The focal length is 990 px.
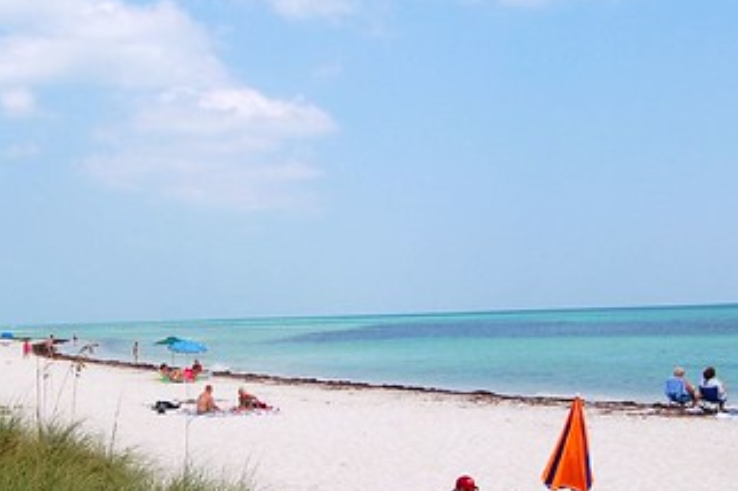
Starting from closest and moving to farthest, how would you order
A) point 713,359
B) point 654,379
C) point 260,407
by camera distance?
point 260,407 < point 654,379 < point 713,359

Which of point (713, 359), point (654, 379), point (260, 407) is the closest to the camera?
point (260, 407)

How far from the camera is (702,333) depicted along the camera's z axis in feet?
252

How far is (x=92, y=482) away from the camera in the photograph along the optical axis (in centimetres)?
540

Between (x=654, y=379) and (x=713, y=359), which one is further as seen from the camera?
(x=713, y=359)

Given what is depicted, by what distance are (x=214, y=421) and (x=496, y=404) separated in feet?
26.0

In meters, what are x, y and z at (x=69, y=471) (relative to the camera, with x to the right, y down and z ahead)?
(-1.73, 1.31, 5.69)

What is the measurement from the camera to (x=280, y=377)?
120 feet

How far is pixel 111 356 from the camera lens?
2334 inches

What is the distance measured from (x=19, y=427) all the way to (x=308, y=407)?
15188 millimetres

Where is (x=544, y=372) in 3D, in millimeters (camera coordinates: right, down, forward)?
(6949, 5066, 38909)

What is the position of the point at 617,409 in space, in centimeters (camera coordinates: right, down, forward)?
(569, 376, 2242)

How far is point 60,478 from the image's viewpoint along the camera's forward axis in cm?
522

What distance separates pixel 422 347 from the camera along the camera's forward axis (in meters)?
69.7

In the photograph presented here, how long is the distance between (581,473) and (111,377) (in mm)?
28021

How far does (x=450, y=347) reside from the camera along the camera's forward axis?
6917 centimetres

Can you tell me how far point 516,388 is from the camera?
31262mm

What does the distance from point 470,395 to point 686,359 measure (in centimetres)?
2276

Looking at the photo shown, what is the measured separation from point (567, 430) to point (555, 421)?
11.7 metres

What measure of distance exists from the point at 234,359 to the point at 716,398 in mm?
37340

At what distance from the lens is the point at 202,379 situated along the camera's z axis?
3202 centimetres

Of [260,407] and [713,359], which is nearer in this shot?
[260,407]
